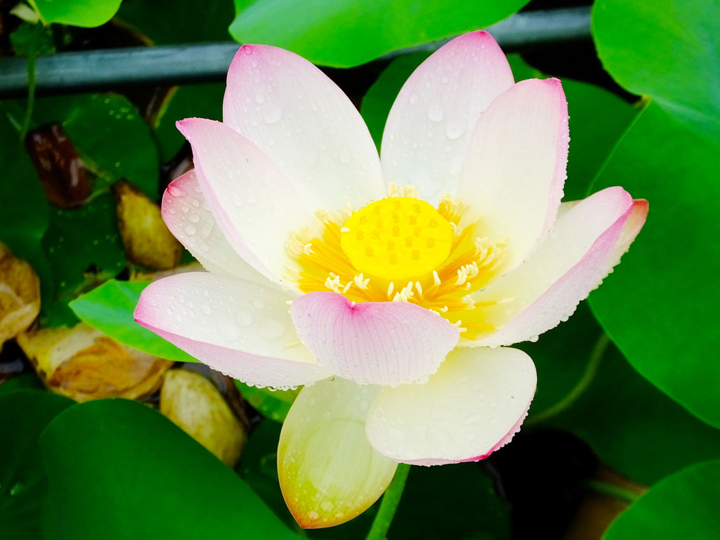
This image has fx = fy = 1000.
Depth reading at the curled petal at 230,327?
38.2 cm
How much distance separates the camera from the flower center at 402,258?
40.3 cm
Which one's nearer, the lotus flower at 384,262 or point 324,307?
point 324,307
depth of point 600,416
51.4 cm
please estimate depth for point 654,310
40.7 cm
